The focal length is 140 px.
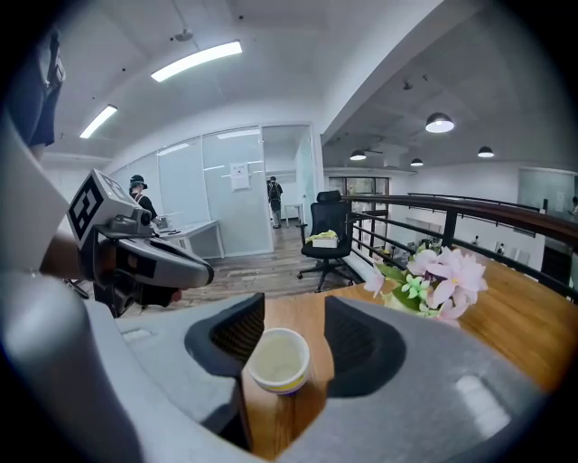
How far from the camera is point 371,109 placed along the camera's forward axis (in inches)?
105.24

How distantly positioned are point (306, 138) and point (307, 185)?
3.204ft

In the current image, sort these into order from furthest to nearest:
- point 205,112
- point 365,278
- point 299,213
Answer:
point 299,213 > point 205,112 > point 365,278

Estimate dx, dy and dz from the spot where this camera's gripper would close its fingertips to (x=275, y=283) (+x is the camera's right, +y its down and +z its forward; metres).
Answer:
(-0.220, 0.670, 1.569)

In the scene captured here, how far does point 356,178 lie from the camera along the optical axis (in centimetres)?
545.7

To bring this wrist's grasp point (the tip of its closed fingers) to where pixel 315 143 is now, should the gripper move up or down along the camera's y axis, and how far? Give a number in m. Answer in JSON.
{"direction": "up", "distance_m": 1.574}

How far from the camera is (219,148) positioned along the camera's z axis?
213.2 centimetres

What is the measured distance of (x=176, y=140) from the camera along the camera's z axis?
6.423 feet

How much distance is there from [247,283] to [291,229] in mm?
2842

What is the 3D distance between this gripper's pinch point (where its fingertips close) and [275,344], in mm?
131

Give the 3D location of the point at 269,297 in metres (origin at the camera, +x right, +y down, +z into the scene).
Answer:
(-0.260, 0.785, 1.430)

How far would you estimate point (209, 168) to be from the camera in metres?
2.19

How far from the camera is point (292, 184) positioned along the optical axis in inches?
189.38

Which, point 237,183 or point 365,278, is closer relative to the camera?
point 365,278

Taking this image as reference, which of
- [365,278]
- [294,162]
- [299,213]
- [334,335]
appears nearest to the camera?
[334,335]

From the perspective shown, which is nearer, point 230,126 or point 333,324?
point 333,324

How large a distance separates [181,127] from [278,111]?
195.4 centimetres

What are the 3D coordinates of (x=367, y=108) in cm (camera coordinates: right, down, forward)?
(193.3, -309.8, 262.2)

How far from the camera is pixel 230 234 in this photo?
2496mm

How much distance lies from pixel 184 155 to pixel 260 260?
2507mm

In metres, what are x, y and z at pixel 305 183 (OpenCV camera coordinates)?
(0.298, -1.011, 3.047)

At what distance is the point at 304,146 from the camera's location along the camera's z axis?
105.83 inches

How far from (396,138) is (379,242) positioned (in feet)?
14.24

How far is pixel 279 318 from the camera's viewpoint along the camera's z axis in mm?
283

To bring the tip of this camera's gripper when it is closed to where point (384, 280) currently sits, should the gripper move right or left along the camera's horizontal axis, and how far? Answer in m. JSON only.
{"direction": "right", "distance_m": 0.178}

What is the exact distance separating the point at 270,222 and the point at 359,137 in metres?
4.67

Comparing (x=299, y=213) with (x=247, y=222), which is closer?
(x=247, y=222)
